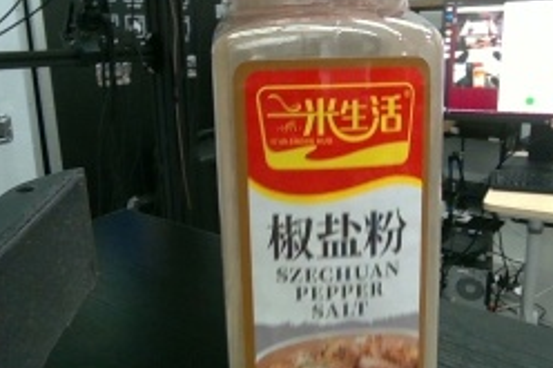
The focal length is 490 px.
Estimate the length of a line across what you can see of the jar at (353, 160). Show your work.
Real span ≈ 6.5 cm
Opposite edges: (218, 162), (439, 159)
Span in the image = √((439 - 218)² + (162 - 159)²) = 221 px
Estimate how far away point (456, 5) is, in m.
1.432
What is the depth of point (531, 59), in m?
1.354
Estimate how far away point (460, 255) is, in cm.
158.9
